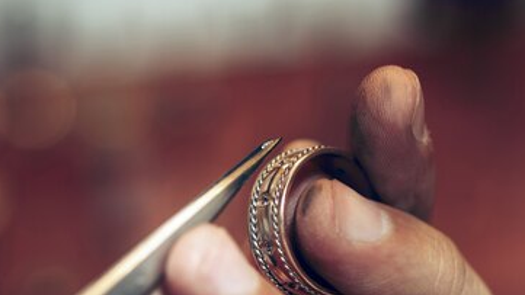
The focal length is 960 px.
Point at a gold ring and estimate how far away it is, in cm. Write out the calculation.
Position in the image: (282, 212)
Edges: (279, 288), (309, 147)
Size in the image = sqrt((309 - 279)^2 + (288 - 147)^2) = 144 px
True size: about 2.1 cm
Depth = focal length * true size / size in the image = 960 * 2.1 / 144 = 14.0 cm
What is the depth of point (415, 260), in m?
0.146
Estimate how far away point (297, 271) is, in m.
0.140
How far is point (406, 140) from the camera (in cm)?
14.9
